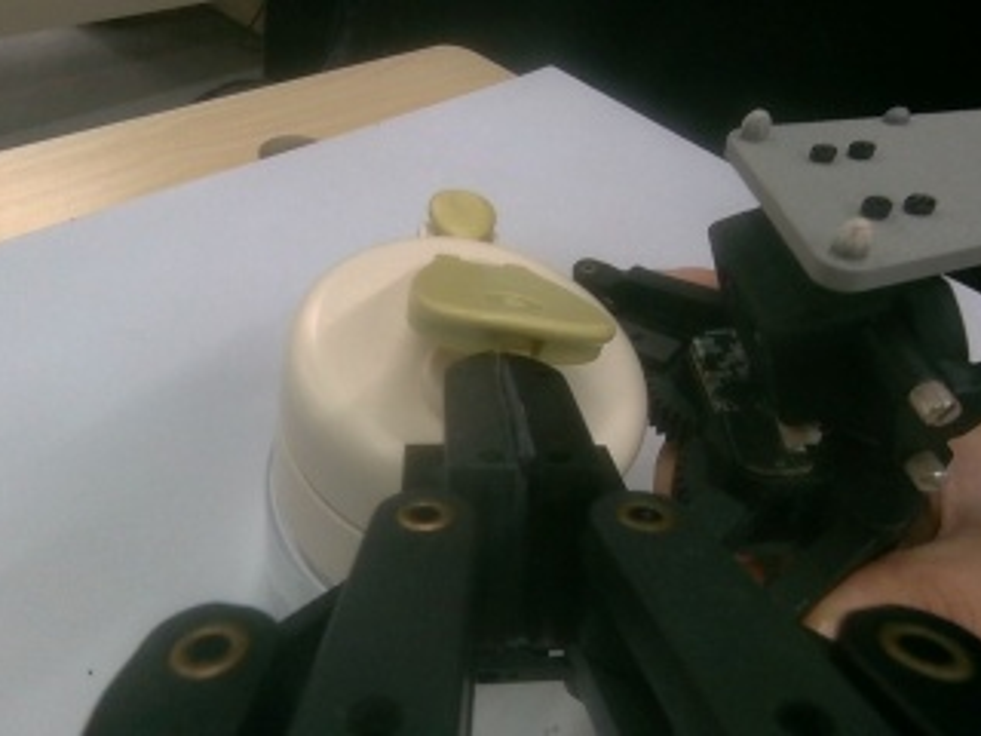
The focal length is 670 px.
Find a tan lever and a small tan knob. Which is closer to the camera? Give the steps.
Tan lever: at (513, 302), depth ≈ 11.1 cm
Small tan knob: at (461, 213), depth ≈ 17.5 cm
Depths: 11.1 < 17.5
Closer: tan lever
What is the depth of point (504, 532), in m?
0.078
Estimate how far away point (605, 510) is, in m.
0.073
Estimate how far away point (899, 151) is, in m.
0.122
